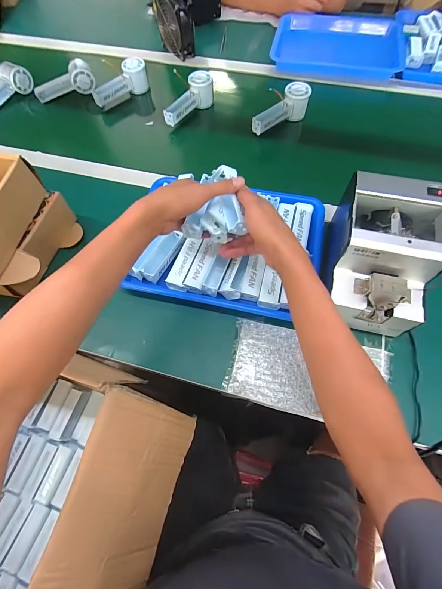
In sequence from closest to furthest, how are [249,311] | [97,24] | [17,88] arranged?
[249,311], [17,88], [97,24]

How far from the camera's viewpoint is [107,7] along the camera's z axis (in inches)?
35.10

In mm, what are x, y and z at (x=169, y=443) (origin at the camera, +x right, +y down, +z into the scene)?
(-71, 207, 405)

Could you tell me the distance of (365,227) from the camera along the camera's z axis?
0.46 meters

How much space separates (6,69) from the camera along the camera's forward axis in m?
0.71

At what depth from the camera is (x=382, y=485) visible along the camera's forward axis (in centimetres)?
27.1

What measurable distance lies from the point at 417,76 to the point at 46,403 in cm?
116.5

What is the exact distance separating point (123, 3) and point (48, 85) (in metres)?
0.41

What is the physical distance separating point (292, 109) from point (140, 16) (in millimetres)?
652

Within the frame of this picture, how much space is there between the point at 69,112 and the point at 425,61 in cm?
93.7

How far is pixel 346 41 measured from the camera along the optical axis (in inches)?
31.58

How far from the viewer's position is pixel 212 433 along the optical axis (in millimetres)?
628

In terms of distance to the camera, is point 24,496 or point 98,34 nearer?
point 24,496

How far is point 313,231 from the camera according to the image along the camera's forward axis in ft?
1.69

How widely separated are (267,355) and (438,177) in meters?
0.88

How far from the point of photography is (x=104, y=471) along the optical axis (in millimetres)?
320

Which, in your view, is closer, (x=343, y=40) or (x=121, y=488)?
(x=121, y=488)

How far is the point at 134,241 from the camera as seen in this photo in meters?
0.34

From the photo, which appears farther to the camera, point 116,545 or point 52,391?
point 52,391

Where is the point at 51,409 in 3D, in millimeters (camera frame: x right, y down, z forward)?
(-366, 248, 628)

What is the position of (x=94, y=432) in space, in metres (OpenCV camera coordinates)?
(-0.139, 0.151, 0.319)

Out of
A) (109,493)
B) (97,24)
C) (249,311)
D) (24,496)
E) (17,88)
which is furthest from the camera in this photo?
(97,24)

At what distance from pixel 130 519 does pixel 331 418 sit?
0.866 feet
